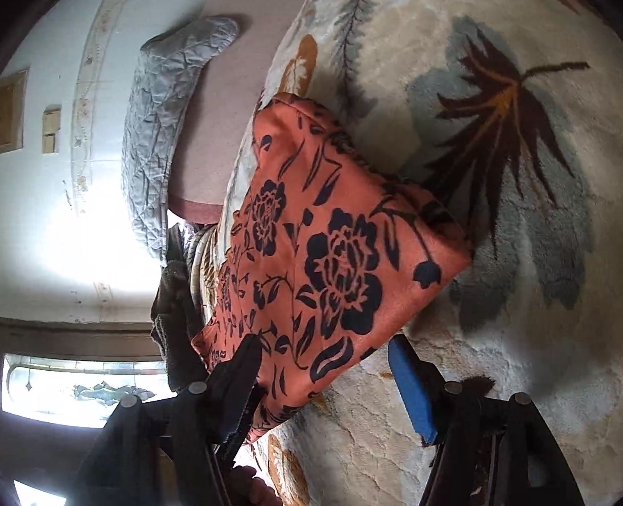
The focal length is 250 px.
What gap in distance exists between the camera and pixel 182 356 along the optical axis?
650 mm

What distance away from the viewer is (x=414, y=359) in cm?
8.9

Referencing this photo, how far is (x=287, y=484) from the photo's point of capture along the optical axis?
0.224m

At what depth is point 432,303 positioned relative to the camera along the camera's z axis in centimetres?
11.2

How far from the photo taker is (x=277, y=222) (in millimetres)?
212

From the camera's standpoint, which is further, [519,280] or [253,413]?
[253,413]

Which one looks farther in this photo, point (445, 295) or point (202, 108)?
point (202, 108)

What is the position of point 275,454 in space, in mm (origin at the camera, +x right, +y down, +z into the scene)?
(-52, 266, 254)

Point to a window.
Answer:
[71, 384]

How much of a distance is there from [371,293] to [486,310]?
0.181ft

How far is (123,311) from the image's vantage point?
1.141 m

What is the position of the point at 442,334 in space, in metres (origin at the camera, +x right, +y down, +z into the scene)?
(0.062, 0.038, 0.104)

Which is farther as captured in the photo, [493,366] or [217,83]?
[217,83]

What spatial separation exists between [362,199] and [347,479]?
0.683 ft

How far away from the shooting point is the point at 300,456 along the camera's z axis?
204 millimetres

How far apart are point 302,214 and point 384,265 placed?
0.252 ft

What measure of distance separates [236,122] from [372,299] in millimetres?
531

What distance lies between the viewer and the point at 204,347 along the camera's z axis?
0.455 meters
